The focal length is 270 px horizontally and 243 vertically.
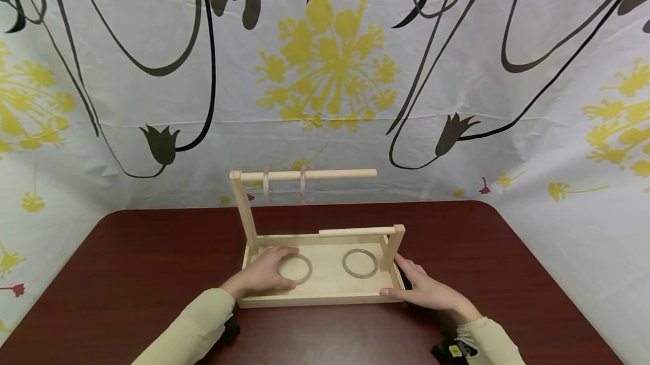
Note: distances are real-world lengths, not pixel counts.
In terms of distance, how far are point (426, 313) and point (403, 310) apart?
43mm

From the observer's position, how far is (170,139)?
520 mm

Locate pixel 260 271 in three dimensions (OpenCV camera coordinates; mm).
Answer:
(-111, 168, 465)

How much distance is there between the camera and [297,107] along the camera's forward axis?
0.498 metres

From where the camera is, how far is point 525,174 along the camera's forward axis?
0.627 m

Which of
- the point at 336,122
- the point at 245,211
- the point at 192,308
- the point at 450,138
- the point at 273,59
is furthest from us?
the point at 450,138

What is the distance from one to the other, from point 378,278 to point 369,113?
1.180 ft

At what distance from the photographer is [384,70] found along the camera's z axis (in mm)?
460

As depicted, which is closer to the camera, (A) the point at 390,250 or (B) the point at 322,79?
(B) the point at 322,79

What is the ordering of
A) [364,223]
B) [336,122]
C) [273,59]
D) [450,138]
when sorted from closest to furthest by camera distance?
1. [273,59]
2. [336,122]
3. [450,138]
4. [364,223]

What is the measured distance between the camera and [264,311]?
49.4cm

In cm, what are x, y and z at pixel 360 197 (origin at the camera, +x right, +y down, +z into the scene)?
(9.2, 4.4, 72.1)

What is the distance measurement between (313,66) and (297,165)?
232 millimetres

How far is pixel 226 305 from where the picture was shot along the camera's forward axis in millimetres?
408

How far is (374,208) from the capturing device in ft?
2.463

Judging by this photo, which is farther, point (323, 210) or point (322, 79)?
point (323, 210)

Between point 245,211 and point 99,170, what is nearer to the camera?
point 245,211

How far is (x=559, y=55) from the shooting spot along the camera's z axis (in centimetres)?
46.9

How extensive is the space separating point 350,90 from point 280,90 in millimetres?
124

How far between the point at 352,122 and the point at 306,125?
0.295 ft

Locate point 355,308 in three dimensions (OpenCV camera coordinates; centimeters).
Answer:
(5.4, 25.3, 50.7)

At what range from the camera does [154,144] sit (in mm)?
520

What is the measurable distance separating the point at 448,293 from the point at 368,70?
425 millimetres
